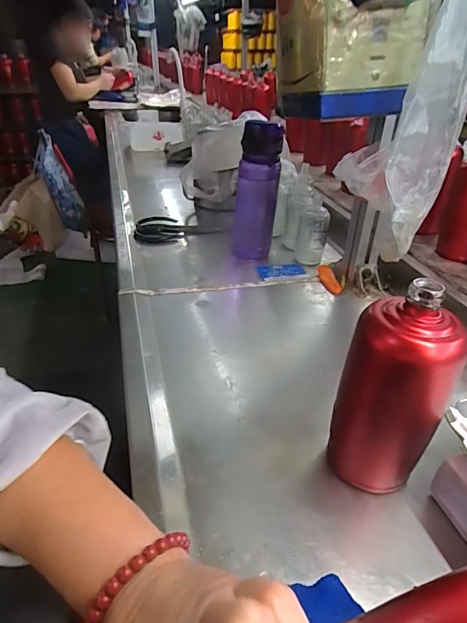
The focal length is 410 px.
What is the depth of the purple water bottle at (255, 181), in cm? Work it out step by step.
Edges: (265, 121), (249, 260)
Real size ≈ 24.2 cm
Size in the image = √((265 − 249)² + (260 − 121)²) = 140 px
Depth = focal length × real size / size in the image = 410 × 24.2 / 140 = 70.9 cm
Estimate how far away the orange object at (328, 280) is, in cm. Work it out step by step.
Edges: (320, 265), (336, 295)
Real size ≈ 6.1 cm
Size in the image = √((336 − 320)² + (295 − 265)²) = 34 px
Depth = focal length × real size / size in the image = 410 × 6.1 / 34 = 73.6 cm
